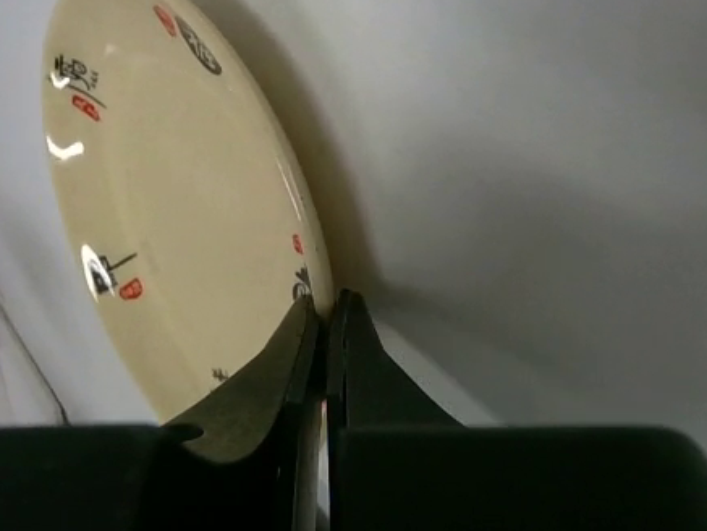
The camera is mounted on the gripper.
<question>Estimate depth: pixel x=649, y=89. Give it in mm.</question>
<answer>Close to 81 mm.</answer>
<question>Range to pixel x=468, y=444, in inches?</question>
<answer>It's roughly 1.3 in from the lens.</answer>
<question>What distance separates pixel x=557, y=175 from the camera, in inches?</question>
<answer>Depth: 3.8 in.</answer>
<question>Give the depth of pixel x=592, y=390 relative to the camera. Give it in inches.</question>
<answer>I'd estimate 4.2 in.</answer>
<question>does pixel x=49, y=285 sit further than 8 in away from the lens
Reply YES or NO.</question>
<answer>YES</answer>
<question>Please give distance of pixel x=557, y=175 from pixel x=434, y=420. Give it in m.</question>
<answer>roughly 0.043 m</answer>
